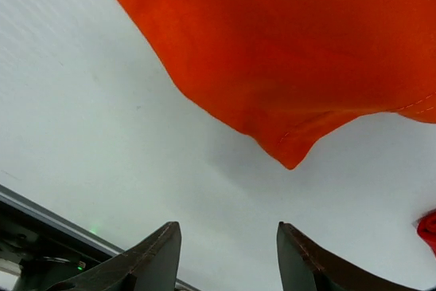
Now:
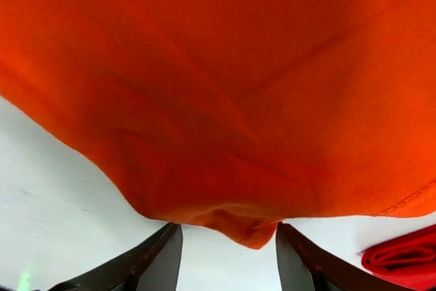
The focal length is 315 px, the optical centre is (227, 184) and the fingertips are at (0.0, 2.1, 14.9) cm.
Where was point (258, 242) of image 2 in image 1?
[291, 157]
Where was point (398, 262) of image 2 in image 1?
out of view
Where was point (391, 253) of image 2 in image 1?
out of view
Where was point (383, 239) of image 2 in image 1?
out of view
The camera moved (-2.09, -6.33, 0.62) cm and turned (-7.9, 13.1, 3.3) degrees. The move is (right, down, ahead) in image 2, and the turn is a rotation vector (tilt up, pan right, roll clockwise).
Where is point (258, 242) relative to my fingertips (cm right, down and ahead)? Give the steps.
Same point in image 1: (291, 157)
Lens distortion: small
With the camera's turn undone = (291, 157) rotated by (7.9, -13.1, -3.3) degrees = (216, 112)
Parallax in y = 112 - 242 = -130 px
Pixels from centre = 112 - 184 = -72 px
Depth = (focal length * move down - pixels from centre * move ahead) / parallax = (315 * (-6.33) - (-72) * 0.62) / (-130) = (-1993.95 - (-44.64)) / (-130) = -1949.31 / (-130) = 15.0 cm
Right of the camera = (x - centre x) * depth / focal length = (258 - 227) * 15.0 / 315 = 1.5 cm
Down from the camera = (y - centre y) * depth / focal length = (242 - 184) * 15.0 / 315 = 2.8 cm
From the fingertips = (right, down, depth) - fingertips = (1.5, 2.8, 15.0) - (0.0, 2.1, 14.9) = (1.5, 0.7, 0.1) cm
Between the fingers? yes
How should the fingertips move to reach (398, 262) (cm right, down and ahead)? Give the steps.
Same point in image 1: out of view, so can't triangulate
Depth: about 21.9 cm
Right of the camera: about 12.1 cm
Down from the camera: about 5.5 cm
From the fingertips = (right, down, depth) - fingertips = (12.1, 5.5, 21.9) - (0.0, 2.1, 14.9) = (12.1, 3.4, 7.0) cm
Between the fingers? no
